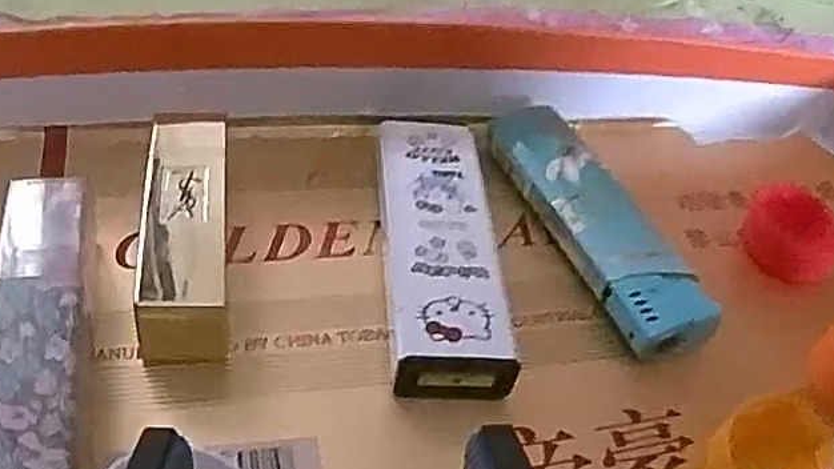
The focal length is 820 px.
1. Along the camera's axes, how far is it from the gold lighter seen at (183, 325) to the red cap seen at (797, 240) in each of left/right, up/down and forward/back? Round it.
15cm right; 2cm up; 4cm forward.
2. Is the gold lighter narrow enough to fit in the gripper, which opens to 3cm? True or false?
True.
